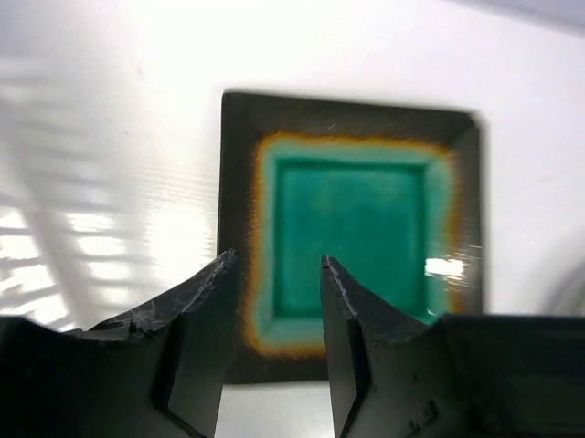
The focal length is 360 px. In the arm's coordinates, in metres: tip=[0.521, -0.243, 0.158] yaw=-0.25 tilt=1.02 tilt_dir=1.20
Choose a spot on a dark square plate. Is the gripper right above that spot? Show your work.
Dark square plate: pixel (370, 186)
Spot straight below the gripper: (255, 265)
Offset right in the image ~ 0.089 m
Offset up in the image ~ 0.062 m
Image right, in the arm's axes = (cos(yaw), sin(yaw)) = (cos(-0.25), sin(-0.25)) = (0.969, -0.247)
Image up, in the arm's axes = (-sin(yaw), cos(yaw)) = (0.247, 0.969)
Move = offset right * image right + offset up * image up = 0.089 * (0.969, -0.247) + 0.062 * (0.247, 0.969) = (0.102, 0.038) m
Goal = tip + move = (0.521, -0.243) + (0.102, 0.038) = (0.623, -0.205) m
Distance to move = sqrt(0.102**2 + 0.038**2) = 0.109 m
Lined up (within 0.02 m)? 0.109 >= 0.02, so no
